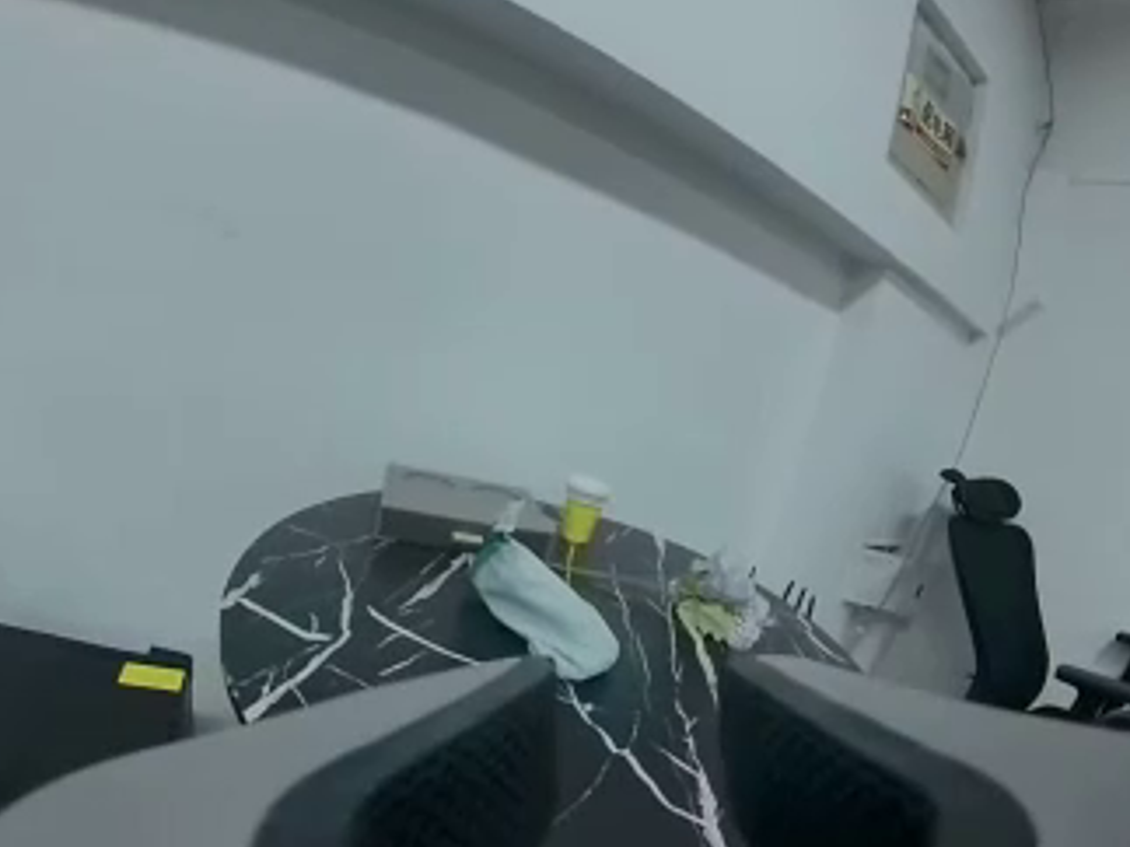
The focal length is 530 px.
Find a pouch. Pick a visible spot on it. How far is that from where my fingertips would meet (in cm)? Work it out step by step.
Where the fingertips would meet: pixel (662, 647), depth ≈ 11.0 cm
Pouch: pixel (547, 603), depth ≈ 50.4 cm
Ahead = object depth − fingertip depth = 50.4 − 11.0 = 39.4 cm
Right of the fingertips ≈ -8.7 cm
Down from the fingertips ≈ 14.6 cm
Straight-line distance = √(ahead² + right² + down²) = √(39.4² + (-8.7)² + 14.6²) = 42.9 cm
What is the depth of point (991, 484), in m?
1.45
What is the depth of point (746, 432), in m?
1.29
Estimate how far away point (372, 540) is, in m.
0.64
